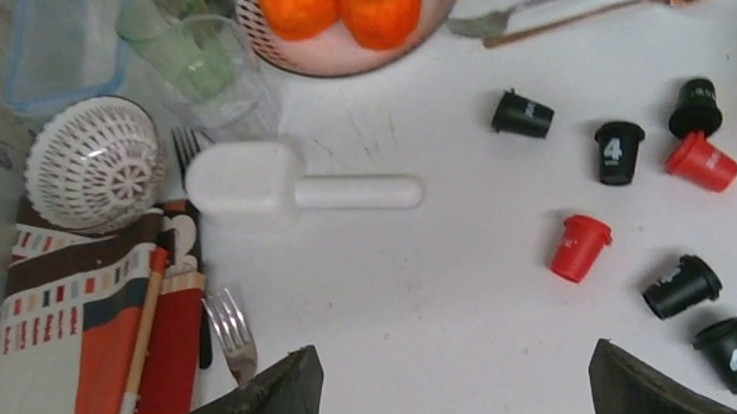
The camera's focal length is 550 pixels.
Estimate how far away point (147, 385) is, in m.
0.393
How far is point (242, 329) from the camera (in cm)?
41.7
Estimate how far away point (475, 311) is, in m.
0.398
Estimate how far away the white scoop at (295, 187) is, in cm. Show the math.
True size ≈ 18.4 cm
Opposite edges: (186, 187), (422, 187)
Size in pixels = 422 − 186 = 236 px
Distance = focal length × true size / size in pixels = 550 × 18.4 / 236 = 42.9 cm
